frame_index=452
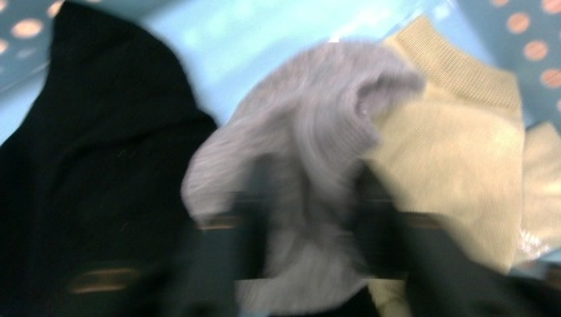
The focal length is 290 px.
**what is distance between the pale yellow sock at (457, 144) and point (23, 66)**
19.5 centimetres

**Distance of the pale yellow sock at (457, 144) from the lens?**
13.1 centimetres

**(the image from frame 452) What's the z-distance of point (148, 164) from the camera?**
11.4 centimetres

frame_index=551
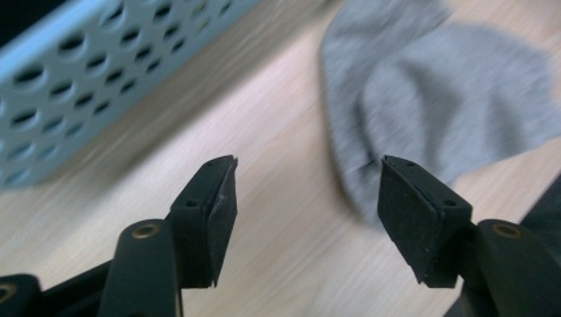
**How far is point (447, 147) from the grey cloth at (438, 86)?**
4.0 centimetres

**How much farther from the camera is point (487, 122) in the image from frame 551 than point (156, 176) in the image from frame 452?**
7.1 centimetres

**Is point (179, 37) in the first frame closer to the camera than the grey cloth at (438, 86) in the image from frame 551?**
Yes

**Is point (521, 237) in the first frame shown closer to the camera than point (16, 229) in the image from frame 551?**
Yes

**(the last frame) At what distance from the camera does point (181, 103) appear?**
15.7 centimetres

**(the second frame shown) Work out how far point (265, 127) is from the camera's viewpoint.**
16.4 centimetres

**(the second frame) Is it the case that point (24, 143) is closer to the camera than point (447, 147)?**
Yes

